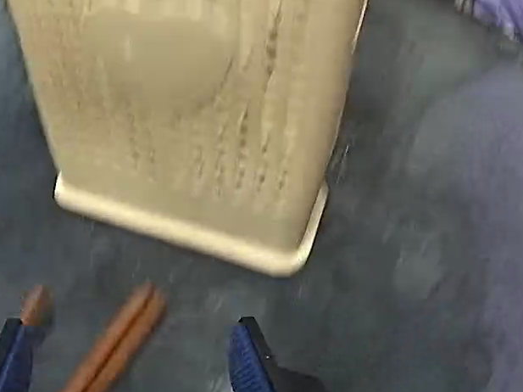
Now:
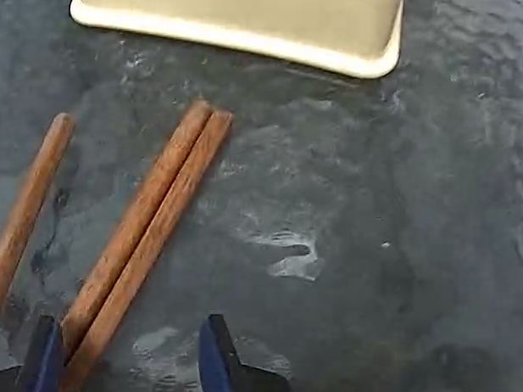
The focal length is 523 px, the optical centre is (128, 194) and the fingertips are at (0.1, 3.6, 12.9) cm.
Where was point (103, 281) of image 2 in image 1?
out of view
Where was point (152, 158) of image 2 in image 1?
[104, 326]
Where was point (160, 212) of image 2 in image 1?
[107, 367]
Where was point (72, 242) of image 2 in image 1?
[39, 382]
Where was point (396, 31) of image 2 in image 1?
[309, 232]
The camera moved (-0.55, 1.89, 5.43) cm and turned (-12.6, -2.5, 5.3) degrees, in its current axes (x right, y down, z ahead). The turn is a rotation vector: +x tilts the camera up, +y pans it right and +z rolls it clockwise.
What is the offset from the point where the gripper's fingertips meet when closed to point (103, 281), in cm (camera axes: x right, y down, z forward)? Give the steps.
Match in image 1: out of view, so can't triangulate
Depth by eye: about 13.9 cm
Right of the camera = (x - centre x) * depth / focal length = (103 - 128) * 13.9 / 523 = -0.7 cm
Down from the camera = (y - centre y) * depth / focal length = (281 - 194) * 13.9 / 523 = 2.3 cm
From the fingertips = (right, down, depth) - fingertips = (-0.7, 2.3, 13.9) - (0.1, 3.6, 12.9) = (-0.8, -1.3, 1.0) cm
Would the fingertips close on that exact spot? maybe
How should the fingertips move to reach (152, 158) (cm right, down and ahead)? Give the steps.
Match in image 1: (104, 326)
Lens distortion: too large to triangulate
Depth by eye: about 16.8 cm
Right of the camera = (x - centre x) * depth / focal length = (152 - 128) * 16.8 / 523 = 0.8 cm
Down from the camera = (y - centre y) * depth / focal length = (158 - 194) * 16.8 / 523 = -1.2 cm
From the fingertips = (right, down, depth) - fingertips = (0.8, -1.2, 16.8) - (0.1, 3.6, 12.9) = (0.7, -4.8, 3.9) cm
Would the fingertips close on that exact spot? no
